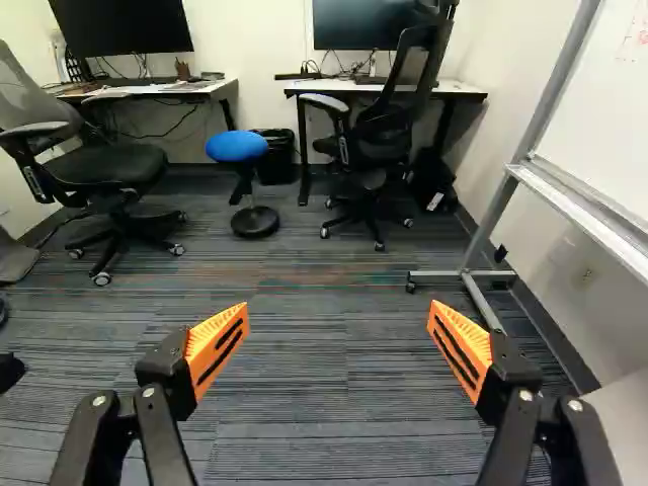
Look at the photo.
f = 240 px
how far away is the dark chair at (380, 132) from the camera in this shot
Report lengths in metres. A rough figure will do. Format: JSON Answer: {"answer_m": 1.2}
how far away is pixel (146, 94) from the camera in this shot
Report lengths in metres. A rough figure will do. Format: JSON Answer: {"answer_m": 1.4}
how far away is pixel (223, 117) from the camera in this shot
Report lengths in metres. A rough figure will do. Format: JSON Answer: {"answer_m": 2.0}
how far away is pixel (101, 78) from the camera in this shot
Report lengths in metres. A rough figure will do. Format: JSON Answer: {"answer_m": 1.8}
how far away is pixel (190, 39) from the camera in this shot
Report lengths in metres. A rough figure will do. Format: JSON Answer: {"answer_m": 1.5}
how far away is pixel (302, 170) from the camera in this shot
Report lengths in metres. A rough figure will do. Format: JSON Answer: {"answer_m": 2.1}
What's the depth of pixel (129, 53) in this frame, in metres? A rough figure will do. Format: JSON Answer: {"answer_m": 1.6}
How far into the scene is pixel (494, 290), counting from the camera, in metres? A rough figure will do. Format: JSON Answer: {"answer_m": 1.3}
